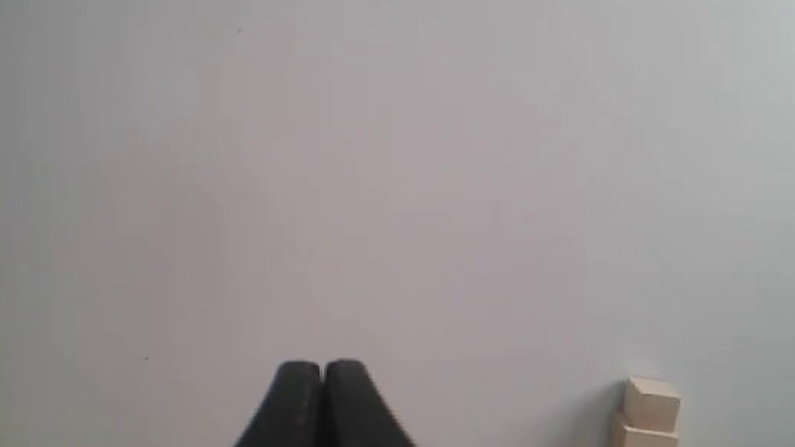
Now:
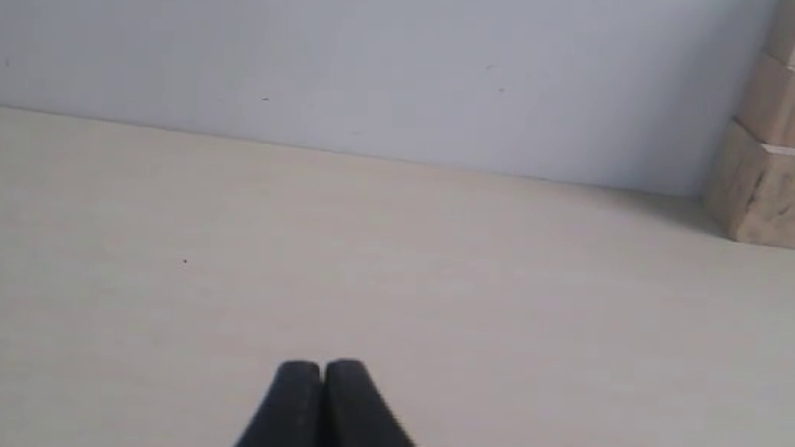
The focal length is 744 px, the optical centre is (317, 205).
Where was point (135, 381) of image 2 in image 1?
out of view
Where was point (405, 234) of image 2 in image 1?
out of view
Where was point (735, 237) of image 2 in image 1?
out of view
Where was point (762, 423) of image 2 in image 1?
out of view
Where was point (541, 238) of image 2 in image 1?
out of view
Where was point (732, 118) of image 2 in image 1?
out of view
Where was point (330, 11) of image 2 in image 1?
hidden
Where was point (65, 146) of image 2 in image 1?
out of view
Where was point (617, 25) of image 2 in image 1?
[492, 430]
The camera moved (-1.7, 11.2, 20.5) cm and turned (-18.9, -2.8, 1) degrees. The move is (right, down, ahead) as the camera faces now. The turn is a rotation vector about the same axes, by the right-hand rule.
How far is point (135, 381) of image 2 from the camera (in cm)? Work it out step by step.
Same point in image 1: out of view, so can't triangulate
Depth by eye ≈ 40.1 cm
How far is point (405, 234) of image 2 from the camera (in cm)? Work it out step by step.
Same point in image 1: out of view, so can't triangulate
Depth by eye ≈ 57.0 cm
